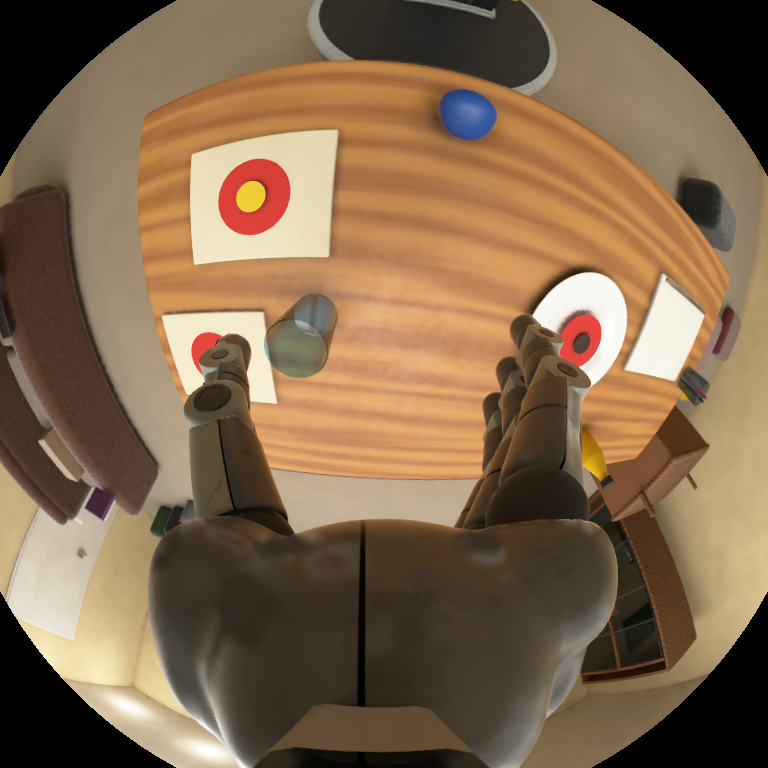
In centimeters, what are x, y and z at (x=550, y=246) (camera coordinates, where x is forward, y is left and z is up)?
(30.0, -24.9, 20.5)

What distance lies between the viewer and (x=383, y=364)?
421 millimetres

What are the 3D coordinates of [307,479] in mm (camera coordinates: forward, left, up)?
(1411, 443, -553)

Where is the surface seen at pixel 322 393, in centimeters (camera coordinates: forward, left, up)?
(45.3, 10.8, -1.7)

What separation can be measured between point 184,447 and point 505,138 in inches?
75.39

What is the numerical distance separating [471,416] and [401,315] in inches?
9.80

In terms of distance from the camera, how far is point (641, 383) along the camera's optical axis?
0.455m

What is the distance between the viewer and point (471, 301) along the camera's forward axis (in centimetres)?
35.9

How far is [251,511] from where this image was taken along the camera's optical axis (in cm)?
6.1

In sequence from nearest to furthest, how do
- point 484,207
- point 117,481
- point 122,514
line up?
point 484,207, point 117,481, point 122,514

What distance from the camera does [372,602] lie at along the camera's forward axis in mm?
21

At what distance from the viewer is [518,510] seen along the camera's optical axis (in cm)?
4.3

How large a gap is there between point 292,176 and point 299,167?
0.015 meters

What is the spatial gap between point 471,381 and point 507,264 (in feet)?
0.681

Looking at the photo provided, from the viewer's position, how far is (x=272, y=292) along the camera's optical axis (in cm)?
34.4

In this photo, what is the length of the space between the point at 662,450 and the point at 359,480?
1.777 metres

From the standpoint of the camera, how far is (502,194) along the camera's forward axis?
0.264 metres

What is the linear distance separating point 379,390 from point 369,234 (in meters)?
0.253

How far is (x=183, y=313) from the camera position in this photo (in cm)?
34.4

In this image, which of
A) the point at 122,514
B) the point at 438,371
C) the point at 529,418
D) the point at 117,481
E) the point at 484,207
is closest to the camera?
the point at 529,418

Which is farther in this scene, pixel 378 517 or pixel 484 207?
pixel 378 517

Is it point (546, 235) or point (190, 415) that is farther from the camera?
point (546, 235)
